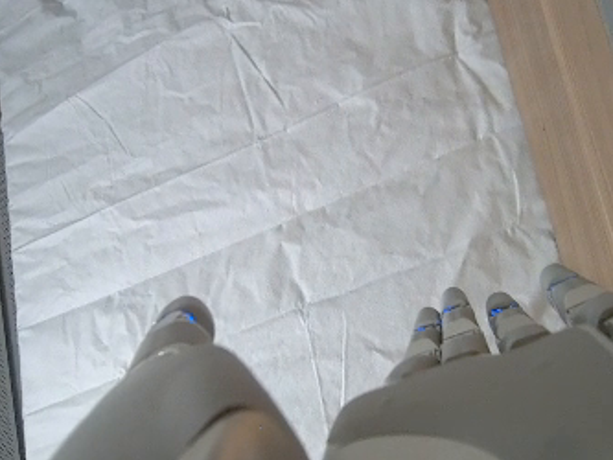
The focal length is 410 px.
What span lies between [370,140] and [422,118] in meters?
0.073

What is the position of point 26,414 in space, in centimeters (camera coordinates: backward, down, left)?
(-68.7, 27.2, 43.7)

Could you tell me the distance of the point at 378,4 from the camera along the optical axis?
1.866ft

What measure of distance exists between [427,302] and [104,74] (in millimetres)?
628

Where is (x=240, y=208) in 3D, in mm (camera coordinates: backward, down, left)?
(-607, -26, 92)

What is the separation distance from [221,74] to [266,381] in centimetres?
41.9

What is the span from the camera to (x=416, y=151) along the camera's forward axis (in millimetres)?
529

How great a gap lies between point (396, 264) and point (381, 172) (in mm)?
115

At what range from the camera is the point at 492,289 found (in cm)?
47.1

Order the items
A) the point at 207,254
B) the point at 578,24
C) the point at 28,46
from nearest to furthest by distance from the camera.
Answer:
the point at 578,24, the point at 207,254, the point at 28,46

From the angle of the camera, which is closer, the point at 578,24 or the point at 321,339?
the point at 578,24

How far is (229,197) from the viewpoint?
61.6 centimetres

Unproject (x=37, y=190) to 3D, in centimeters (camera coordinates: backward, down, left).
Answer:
(-75.5, -5.8, 44.9)

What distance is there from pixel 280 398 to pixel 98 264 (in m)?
0.361

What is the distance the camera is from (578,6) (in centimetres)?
28.1

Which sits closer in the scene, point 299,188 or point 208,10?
point 299,188

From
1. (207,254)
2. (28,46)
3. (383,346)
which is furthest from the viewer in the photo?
(28,46)

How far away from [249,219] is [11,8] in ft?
2.079

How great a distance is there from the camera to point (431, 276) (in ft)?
1.633

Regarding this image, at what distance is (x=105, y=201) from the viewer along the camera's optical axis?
0.695 meters

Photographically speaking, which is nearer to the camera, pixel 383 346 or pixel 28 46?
pixel 383 346

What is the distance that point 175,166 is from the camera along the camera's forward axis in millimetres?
656

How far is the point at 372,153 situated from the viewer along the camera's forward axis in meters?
0.549
